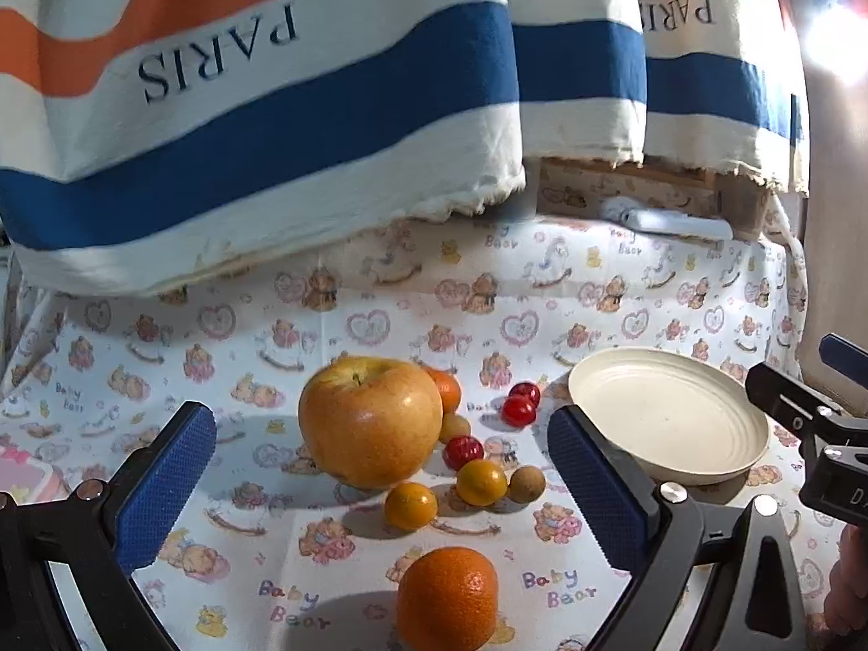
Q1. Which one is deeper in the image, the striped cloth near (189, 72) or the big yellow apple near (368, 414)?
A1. Between the big yellow apple near (368, 414) and the striped cloth near (189, 72), the object deeper in the scene is the striped cloth.

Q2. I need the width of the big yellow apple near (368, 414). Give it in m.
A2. Measured across, the big yellow apple near (368, 414) comes to 0.079 m.

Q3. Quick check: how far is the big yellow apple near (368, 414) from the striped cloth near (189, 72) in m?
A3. The Euclidean distance from the big yellow apple near (368, 414) to the striped cloth near (189, 72) measures 0.252 m.

